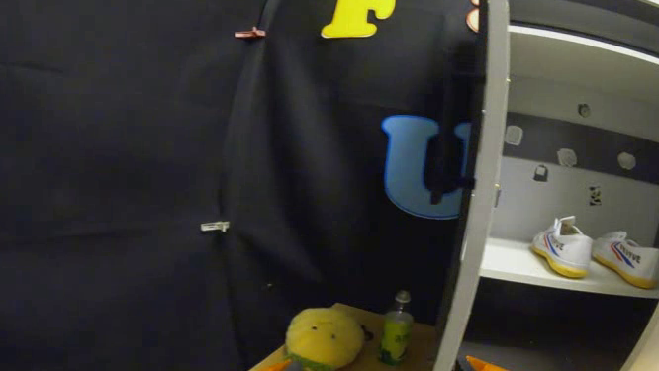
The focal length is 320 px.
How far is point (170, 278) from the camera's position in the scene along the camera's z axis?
792mm

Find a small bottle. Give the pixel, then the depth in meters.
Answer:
[397, 331], 0.582 meters

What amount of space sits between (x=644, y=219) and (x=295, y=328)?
872mm

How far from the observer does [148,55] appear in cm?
66.9

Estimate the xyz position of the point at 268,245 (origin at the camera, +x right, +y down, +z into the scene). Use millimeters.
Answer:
(-204, 219, 1007)

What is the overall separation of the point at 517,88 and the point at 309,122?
1.999 ft

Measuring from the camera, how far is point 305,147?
971 millimetres

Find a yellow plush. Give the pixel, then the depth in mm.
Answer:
(326,341), 548 mm

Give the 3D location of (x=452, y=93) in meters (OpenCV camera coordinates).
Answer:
(0.327, -0.296, 0.791)

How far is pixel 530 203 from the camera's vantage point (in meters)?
0.626

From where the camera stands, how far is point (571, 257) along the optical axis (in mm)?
373

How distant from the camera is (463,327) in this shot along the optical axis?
0.677 feet

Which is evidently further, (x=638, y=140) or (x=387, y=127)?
(x=387, y=127)

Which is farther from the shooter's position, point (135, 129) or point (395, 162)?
point (395, 162)

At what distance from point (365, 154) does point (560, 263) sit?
63.1 cm

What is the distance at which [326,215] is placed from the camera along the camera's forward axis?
3.158ft

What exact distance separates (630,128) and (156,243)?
4.146ft

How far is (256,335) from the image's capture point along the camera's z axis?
1.000 m
